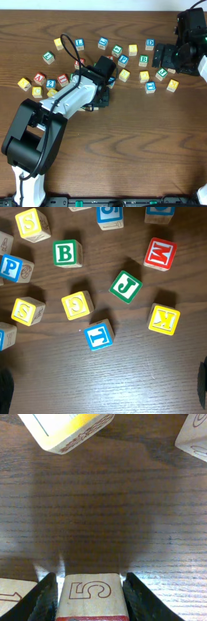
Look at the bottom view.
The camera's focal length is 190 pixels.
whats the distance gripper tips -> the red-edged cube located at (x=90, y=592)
1.5 centimeters
